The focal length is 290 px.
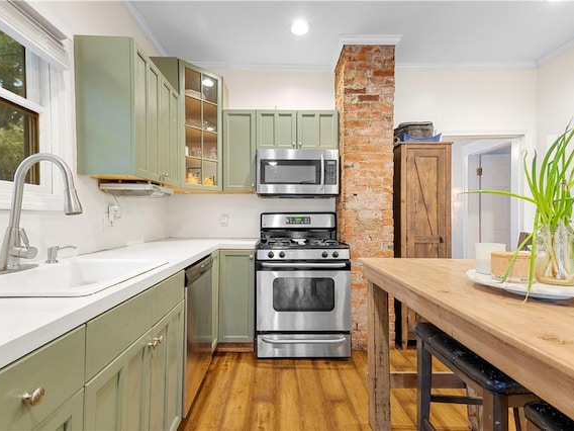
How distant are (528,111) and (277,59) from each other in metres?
2.74

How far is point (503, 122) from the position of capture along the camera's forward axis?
3.19m

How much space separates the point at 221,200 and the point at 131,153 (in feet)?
4.94

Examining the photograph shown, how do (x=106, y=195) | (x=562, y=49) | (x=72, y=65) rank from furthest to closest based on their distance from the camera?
(x=562, y=49)
(x=106, y=195)
(x=72, y=65)

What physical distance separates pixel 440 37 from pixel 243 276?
2788 mm

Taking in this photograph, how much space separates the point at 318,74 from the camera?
3.18 m

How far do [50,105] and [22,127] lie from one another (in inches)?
7.5

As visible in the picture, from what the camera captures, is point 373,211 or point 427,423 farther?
point 373,211

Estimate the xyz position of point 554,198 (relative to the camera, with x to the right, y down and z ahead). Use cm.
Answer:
(77, -5, 86)

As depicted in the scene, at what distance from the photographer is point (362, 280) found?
266 cm

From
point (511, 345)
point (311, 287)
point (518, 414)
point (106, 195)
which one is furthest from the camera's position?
point (311, 287)

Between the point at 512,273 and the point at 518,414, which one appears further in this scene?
the point at 518,414

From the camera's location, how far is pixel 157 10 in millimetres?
2272

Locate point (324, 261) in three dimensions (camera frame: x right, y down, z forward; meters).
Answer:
(0.31, 0.38, 2.43)

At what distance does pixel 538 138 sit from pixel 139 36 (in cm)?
403

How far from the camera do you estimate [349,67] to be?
2685 mm

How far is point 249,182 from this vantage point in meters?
2.86

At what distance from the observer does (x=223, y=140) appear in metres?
2.84

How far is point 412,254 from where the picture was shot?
8.68ft

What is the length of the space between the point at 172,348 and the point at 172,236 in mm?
1864

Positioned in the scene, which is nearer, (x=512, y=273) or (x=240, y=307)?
(x=512, y=273)

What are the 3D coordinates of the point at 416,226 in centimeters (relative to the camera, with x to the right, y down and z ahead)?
(117, 10, 265)

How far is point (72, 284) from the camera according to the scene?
134 cm
